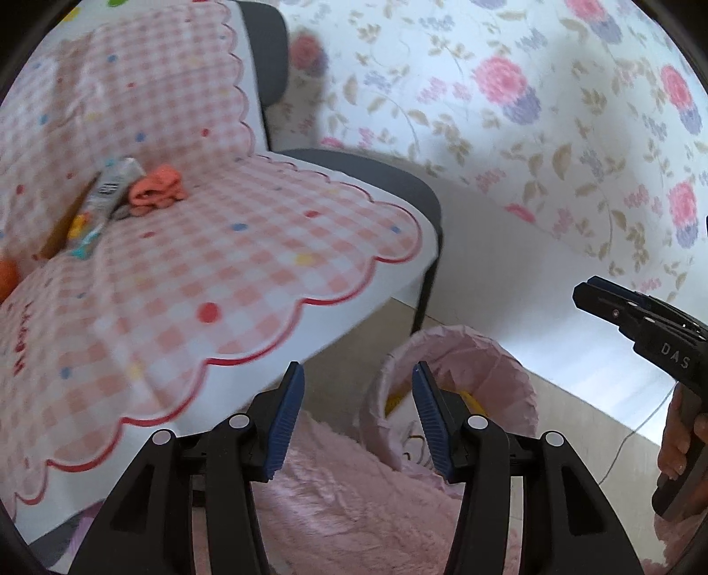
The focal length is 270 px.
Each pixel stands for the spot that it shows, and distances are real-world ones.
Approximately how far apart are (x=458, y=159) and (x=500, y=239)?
0.21m

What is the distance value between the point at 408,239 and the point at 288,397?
0.21m

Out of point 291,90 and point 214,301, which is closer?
point 214,301

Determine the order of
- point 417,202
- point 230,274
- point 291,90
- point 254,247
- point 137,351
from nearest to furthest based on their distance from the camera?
1. point 137,351
2. point 230,274
3. point 254,247
4. point 417,202
5. point 291,90

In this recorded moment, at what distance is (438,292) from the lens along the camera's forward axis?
75.8cm

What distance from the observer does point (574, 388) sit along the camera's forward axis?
65.9cm

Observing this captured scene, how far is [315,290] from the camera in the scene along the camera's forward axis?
0.640ft

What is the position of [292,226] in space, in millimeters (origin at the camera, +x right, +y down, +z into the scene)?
(-59, -69, 243)

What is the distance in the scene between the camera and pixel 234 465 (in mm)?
55

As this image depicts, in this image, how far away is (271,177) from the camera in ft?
1.10

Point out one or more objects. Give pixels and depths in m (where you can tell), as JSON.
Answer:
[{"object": "fluffy pink rug", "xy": [354, 509], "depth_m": 0.173}, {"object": "silver wrapper", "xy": [108, 198]}, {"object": "pink-lined trash bin", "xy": [469, 366], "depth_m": 0.446}, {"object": "thin white cable", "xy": [628, 436]}]

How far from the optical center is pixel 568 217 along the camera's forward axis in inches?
17.09

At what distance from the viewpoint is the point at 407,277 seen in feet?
0.81

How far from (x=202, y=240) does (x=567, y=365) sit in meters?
0.92

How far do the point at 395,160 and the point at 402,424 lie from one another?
0.57 meters

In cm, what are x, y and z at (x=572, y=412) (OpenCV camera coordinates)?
(71.3, 36.5, 63.4)

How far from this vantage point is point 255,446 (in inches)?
2.64

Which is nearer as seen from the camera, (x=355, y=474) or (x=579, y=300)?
(x=579, y=300)
